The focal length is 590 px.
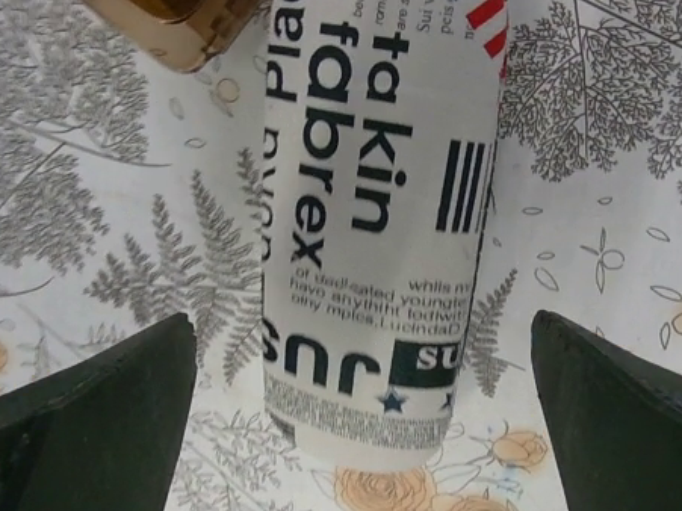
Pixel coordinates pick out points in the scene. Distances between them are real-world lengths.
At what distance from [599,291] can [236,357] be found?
0.430ft

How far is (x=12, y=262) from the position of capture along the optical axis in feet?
0.763

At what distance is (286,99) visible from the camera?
0.150m

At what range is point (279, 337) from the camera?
17.6 centimetres

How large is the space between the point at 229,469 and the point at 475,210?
162 millimetres

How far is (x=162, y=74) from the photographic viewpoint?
0.191 m

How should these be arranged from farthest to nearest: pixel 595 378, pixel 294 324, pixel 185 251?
pixel 185 251 > pixel 294 324 > pixel 595 378

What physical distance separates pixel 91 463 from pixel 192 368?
2.19 inches

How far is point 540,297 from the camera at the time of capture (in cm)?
19.0

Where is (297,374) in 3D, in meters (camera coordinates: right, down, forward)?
(-0.013, 0.035, 0.178)

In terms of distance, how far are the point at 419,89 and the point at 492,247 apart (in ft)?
0.226

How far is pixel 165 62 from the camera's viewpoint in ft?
0.527

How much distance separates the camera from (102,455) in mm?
98

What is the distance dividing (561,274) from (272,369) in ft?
0.314

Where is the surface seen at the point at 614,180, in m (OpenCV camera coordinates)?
(0.081, -0.022, 0.171)

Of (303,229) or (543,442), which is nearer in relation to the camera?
(303,229)

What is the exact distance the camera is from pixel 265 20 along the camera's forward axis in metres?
0.177

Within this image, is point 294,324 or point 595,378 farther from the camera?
point 294,324

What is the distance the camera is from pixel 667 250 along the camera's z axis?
0.175 m

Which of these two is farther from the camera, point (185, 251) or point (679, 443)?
point (185, 251)

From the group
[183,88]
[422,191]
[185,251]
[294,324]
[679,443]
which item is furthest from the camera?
[185,251]

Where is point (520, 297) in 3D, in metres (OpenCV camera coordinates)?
(0.059, 0.014, 0.192)

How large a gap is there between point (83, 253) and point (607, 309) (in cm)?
18.6
